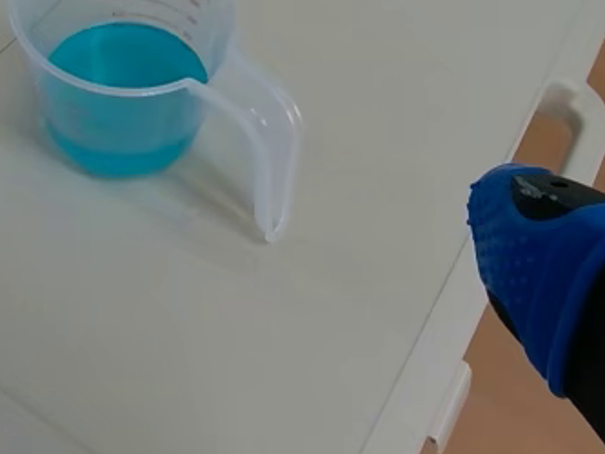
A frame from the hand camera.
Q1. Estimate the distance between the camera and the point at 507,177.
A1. about 4.2 inches

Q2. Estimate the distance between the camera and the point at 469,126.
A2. about 15.0 inches

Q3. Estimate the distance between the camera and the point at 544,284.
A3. about 3.8 inches

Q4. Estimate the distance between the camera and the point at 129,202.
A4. about 12.8 inches

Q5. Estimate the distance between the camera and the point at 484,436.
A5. about 20.0 inches

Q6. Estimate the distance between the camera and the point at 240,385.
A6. about 11.7 inches

